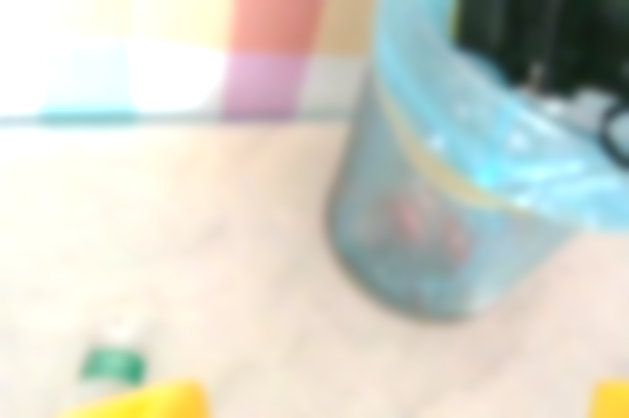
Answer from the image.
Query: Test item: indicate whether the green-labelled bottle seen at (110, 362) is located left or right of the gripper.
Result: left
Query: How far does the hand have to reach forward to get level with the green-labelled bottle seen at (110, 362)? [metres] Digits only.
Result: 0.21
